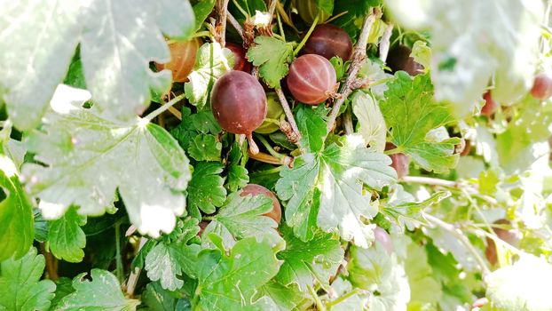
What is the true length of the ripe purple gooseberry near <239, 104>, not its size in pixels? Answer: about 2.7 cm
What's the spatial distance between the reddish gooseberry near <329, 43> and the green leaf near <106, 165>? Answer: about 9.6 cm
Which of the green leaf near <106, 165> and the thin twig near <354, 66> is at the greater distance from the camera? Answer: the thin twig
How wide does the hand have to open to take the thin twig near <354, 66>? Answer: about 0.3 cm
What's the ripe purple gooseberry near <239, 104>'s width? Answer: about 1.7 cm
